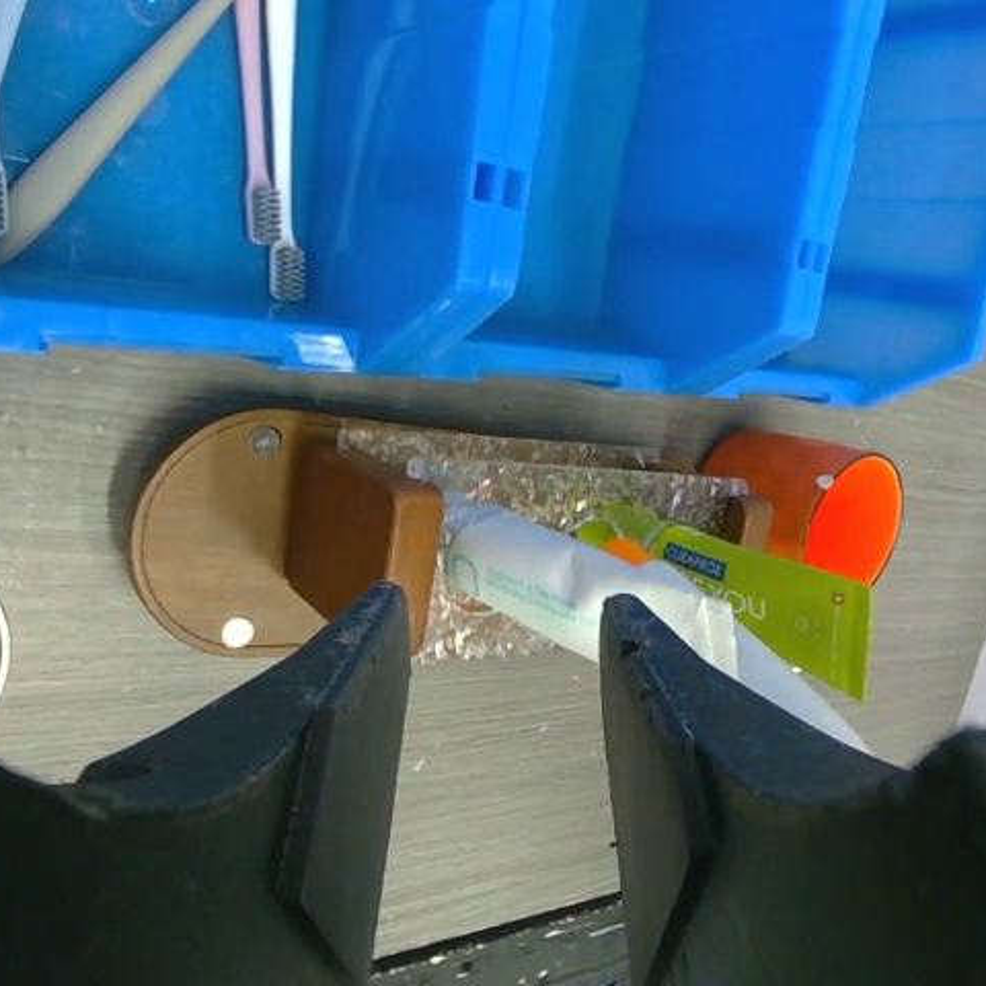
(1) Give the straight-line distance between the beige toothbrush at (70, 159) and the tool tip. Give it in cm.
Solution: The beige toothbrush at (70, 159) sits 23.0 centimeters from the gripper's fingertips.
